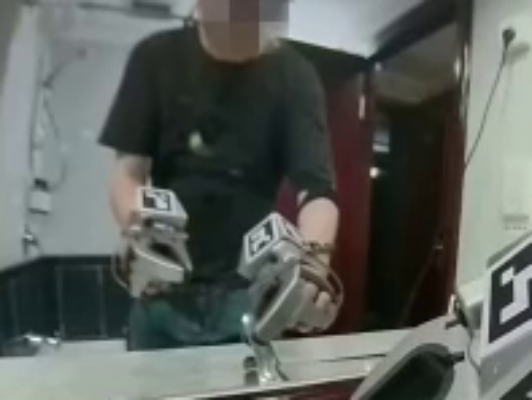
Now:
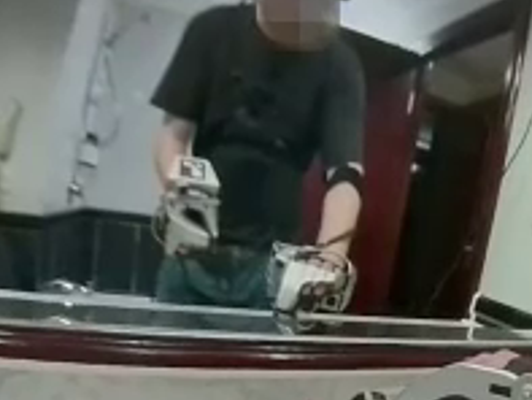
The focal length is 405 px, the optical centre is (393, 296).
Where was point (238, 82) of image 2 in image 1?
[188, 109]
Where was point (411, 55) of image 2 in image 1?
[357, 59]
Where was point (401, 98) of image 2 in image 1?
[352, 104]
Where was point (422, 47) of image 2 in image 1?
[367, 49]
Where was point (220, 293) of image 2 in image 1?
[191, 335]
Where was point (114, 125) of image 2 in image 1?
[62, 168]
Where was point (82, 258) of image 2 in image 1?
[46, 309]
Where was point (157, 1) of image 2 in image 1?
[91, 34]
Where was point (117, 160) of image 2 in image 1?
[70, 204]
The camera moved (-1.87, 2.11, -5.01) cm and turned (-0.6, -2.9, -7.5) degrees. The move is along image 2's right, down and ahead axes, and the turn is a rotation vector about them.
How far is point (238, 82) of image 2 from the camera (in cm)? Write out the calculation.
Match in image 1: (188, 109)
Lens distortion: too large to triangulate
Depth ~ 86.7 cm
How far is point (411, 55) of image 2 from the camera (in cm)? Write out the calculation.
Match in image 1: (357, 59)
Lens distortion: too large to triangulate
Depth ~ 173.9 cm
